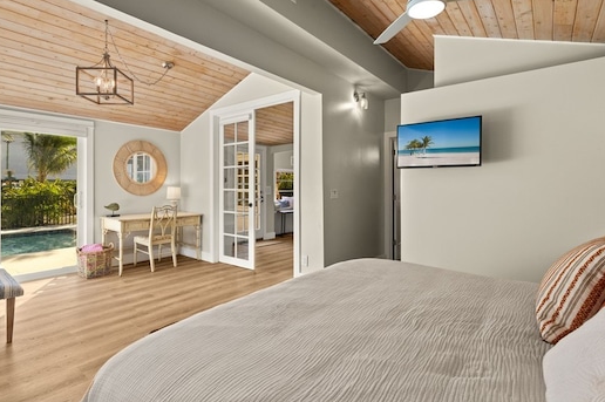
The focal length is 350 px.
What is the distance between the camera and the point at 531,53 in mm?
3158

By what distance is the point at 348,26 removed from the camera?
3.58 m

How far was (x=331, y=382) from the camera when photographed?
91cm

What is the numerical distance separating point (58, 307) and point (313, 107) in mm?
3372

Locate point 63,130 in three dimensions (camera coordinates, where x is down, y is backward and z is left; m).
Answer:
(-0.92, -4.44, 3.11)

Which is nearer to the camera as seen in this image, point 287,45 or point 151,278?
point 287,45

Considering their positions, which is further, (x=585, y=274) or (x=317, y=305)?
(x=317, y=305)

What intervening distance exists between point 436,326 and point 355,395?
558 mm

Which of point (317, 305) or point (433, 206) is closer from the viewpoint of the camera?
point (317, 305)

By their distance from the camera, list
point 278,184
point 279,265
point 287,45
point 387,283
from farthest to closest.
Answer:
point 278,184, point 279,265, point 287,45, point 387,283

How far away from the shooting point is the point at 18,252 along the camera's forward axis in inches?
171

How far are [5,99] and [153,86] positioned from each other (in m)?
1.58

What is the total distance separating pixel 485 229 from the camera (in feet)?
10.7

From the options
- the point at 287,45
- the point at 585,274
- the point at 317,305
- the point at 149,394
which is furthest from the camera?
the point at 287,45

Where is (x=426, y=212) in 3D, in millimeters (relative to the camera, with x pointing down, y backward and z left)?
(113, -3574, -1223)

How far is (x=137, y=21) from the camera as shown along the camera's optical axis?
7.15ft

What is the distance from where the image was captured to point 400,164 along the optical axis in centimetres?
361

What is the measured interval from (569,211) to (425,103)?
1.53 metres

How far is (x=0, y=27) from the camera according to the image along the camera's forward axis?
9.33 ft

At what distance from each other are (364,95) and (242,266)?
115 inches

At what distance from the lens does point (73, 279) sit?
4.28m

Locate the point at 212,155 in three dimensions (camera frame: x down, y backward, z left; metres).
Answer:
(-0.70, -5.29, 1.37)

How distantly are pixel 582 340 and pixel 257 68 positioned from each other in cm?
293
